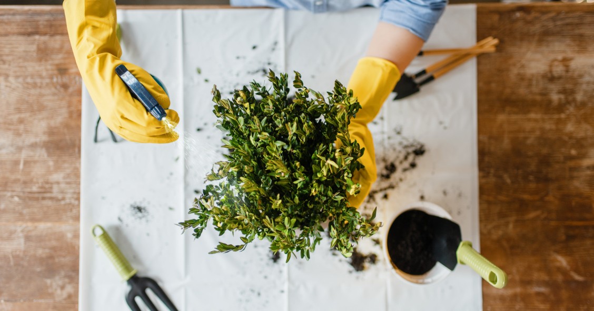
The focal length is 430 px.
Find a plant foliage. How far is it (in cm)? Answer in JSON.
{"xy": [284, 170], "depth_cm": 51.1}
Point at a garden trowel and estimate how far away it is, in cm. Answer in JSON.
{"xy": [462, 251], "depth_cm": 69.8}
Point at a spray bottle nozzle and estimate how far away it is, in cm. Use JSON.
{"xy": [140, 92], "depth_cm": 60.1}
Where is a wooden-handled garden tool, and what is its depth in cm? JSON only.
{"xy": [441, 66], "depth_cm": 81.5}
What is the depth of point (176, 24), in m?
0.81
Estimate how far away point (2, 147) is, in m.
0.80
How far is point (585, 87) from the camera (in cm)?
82.6
